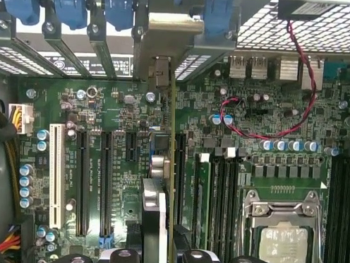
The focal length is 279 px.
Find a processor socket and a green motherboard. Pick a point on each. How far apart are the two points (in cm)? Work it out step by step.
Processor socket: pixel (283, 241), depth ≈ 24.3 cm
Green motherboard: pixel (121, 113), depth ≈ 23.7 cm
Offset in the image plane ≈ 18.1 cm
Depth offset = 24.3 − 23.7 = 0.6 cm
Straight-line distance = √(offset in the image plane² + depth offset²) = √(18.1² + 0.6²) = 18.1 cm
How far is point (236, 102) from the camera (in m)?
0.236
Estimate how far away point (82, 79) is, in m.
0.234
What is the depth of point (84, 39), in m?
0.131
